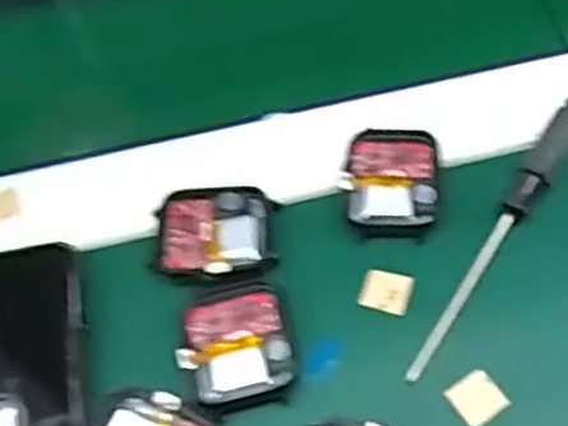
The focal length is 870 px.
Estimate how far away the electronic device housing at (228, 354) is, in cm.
30.5
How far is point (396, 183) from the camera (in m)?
0.34
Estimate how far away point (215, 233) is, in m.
0.33
